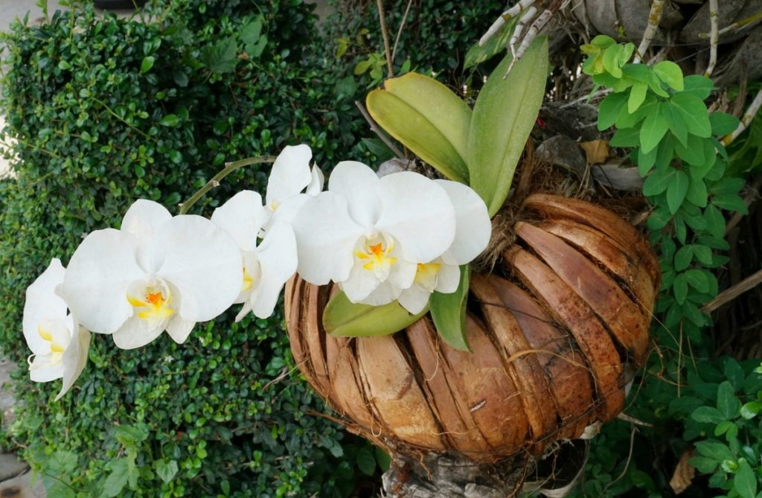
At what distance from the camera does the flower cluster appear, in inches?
approximately 24 inches

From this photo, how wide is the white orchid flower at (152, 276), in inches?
approximately 4 inches

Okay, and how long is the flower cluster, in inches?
approximately 10 inches

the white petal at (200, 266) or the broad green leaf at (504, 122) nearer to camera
the white petal

